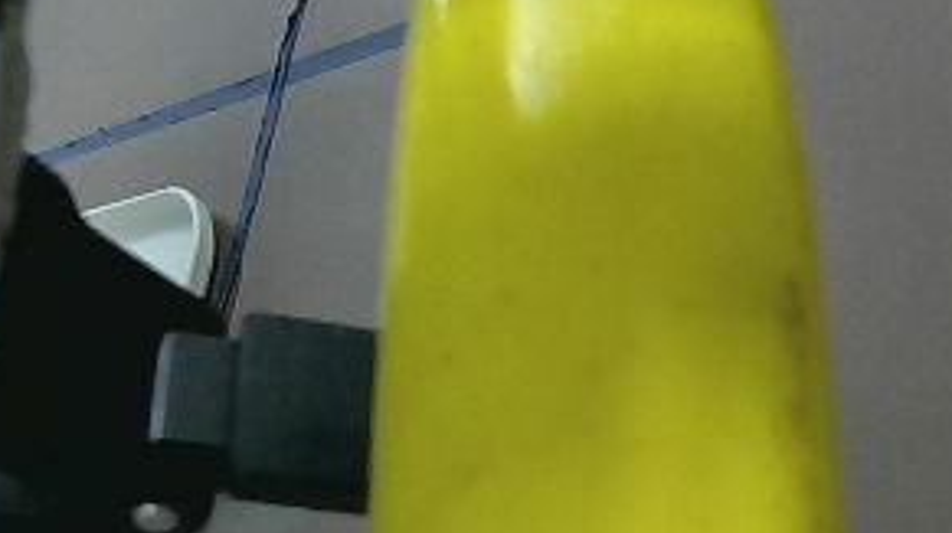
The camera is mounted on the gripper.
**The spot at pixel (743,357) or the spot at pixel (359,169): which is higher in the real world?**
the spot at pixel (743,357)

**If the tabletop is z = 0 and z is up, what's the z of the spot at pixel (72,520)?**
20.7 centimeters

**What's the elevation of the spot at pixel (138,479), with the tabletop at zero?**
20.2 centimeters

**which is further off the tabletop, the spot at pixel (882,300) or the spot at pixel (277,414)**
the spot at pixel (277,414)

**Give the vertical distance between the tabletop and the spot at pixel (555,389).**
21.3 centimeters

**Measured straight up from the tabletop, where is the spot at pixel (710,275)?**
20.5 centimeters

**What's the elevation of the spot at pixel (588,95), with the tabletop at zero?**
21.4 centimeters

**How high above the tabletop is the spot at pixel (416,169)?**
21.7 centimeters

